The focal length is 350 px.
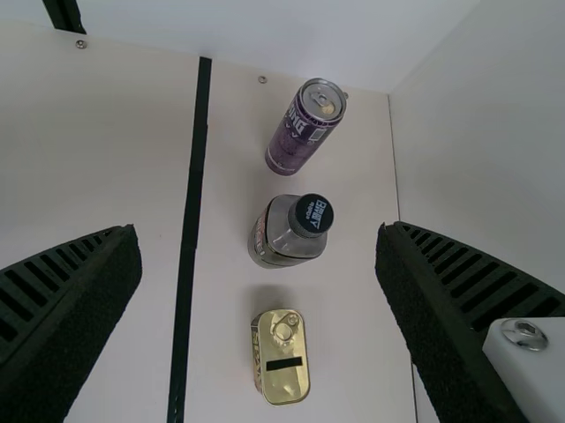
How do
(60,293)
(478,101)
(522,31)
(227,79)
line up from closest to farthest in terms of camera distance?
(60,293) < (522,31) < (478,101) < (227,79)

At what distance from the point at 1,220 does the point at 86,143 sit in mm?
129

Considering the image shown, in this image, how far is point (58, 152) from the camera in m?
0.425

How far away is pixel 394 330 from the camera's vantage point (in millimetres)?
485

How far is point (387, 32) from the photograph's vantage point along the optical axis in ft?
1.568

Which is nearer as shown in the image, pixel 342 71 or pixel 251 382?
pixel 251 382

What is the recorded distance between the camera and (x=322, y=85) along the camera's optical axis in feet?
1.238

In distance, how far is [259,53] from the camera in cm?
51.6

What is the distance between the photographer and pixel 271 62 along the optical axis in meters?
0.534

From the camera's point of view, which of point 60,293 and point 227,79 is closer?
point 60,293

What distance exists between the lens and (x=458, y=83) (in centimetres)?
45.0

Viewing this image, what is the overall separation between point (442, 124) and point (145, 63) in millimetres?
427

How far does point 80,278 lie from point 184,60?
504mm

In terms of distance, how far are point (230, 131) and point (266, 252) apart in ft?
0.695

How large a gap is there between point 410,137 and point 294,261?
29.9 centimetres

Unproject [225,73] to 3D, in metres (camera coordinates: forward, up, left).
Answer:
(0.526, 0.209, 0.087)

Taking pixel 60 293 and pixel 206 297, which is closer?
pixel 60 293

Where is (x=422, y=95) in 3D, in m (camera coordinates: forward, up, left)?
(0.518, 0.174, -0.209)

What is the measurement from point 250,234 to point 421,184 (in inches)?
10.29

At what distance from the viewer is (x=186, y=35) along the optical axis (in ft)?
1.586

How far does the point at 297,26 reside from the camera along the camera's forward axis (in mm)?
470

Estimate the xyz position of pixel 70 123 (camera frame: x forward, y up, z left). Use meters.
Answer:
(0.439, 0.111, 0.272)

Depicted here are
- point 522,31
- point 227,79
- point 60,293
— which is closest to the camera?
point 60,293
